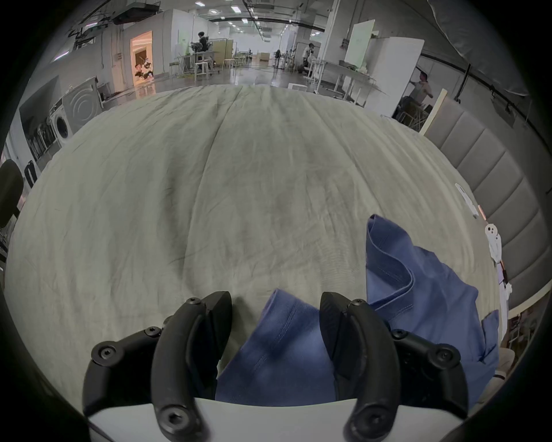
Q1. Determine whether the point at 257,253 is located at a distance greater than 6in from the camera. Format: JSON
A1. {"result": false}

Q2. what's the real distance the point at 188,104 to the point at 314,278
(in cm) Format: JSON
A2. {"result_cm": 45}

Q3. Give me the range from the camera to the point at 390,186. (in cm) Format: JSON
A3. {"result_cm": 21}

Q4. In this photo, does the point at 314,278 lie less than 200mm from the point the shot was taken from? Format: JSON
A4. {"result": true}

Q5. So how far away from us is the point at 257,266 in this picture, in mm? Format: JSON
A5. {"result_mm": 116}

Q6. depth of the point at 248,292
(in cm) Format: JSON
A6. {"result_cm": 11}

